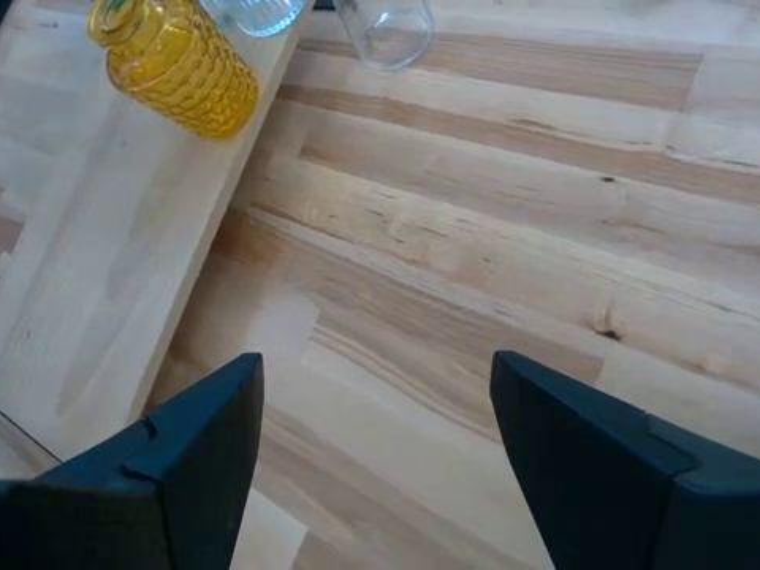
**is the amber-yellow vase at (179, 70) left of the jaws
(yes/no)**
Yes

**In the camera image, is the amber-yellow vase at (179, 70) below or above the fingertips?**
Above

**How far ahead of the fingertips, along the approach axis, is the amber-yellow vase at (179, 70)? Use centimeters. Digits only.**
23.0

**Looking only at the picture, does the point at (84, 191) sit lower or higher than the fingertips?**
Higher

